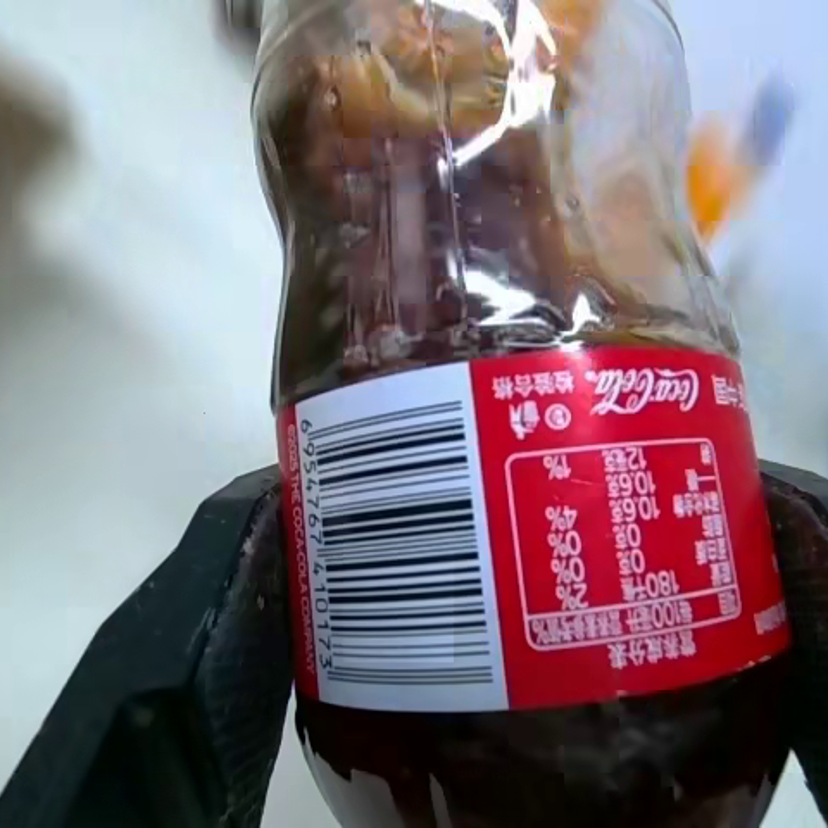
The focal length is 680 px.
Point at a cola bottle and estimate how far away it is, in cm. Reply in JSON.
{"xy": [540, 620], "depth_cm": 6.2}
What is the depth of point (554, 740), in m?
0.061
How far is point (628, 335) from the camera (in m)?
0.070
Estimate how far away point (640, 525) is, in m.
0.065
